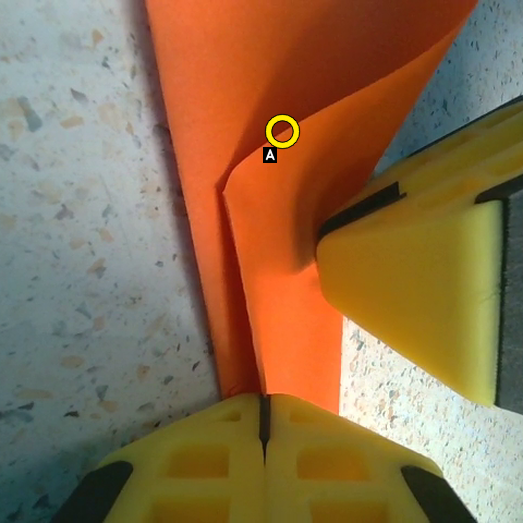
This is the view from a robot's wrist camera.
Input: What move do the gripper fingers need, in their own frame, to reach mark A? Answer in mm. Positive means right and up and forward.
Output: (3, 56, 26)
